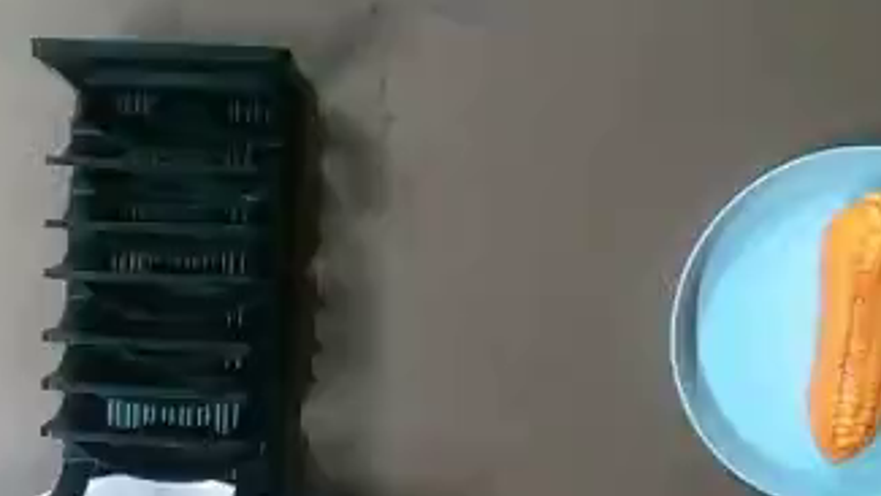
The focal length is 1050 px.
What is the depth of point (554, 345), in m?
0.56
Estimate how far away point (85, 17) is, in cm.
55.0
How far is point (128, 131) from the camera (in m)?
0.53
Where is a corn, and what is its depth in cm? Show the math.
Position in the image: (863, 321)
Edges: (854, 452), (876, 190)
Apparent size = sqrt((876 - 854)^2 + (452 - 190)^2) = 263 px
Physical size: about 12.9 cm
Depth = focal length * physical size / apparent size = 1050 * 12.9 / 263 = 51.5 cm
